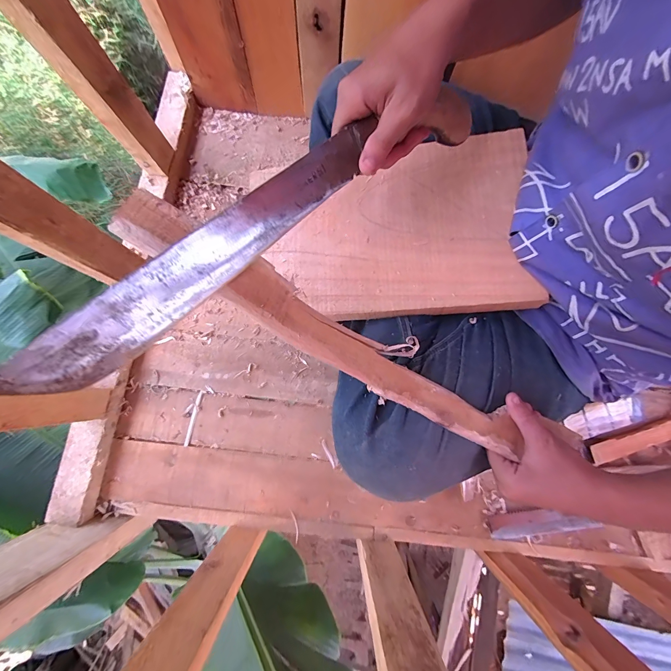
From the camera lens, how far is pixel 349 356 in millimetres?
280

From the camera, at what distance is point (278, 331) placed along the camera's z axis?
263 millimetres

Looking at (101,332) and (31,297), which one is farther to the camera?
(31,297)

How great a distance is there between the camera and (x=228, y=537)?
1.532 ft

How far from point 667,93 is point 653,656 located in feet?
5.660

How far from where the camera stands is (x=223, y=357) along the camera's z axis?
1.783 feet

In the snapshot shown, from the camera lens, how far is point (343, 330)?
0.281m

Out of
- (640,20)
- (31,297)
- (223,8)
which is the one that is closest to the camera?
(640,20)

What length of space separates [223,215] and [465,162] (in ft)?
0.967

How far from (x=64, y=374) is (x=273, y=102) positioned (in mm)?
584

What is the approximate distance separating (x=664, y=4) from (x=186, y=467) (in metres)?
0.652

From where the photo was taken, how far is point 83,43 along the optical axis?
0.372 meters

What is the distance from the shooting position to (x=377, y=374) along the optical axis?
0.284 m

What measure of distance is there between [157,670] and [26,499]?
3.197 ft

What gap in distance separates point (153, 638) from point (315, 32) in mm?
721

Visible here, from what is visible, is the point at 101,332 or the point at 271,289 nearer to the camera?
the point at 101,332

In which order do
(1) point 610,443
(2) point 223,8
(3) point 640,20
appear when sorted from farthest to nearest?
1. (1) point 610,443
2. (2) point 223,8
3. (3) point 640,20

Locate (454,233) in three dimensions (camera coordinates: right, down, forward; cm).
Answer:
(13.1, -11.2, 36.3)

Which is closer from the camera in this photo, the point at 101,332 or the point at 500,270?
the point at 101,332

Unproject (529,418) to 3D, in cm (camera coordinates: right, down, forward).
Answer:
(18.6, 7.9, 31.5)

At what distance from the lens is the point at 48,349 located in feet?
0.656

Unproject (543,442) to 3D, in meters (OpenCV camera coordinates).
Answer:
(0.197, 0.101, 0.312)

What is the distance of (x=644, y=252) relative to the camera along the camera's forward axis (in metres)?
0.223
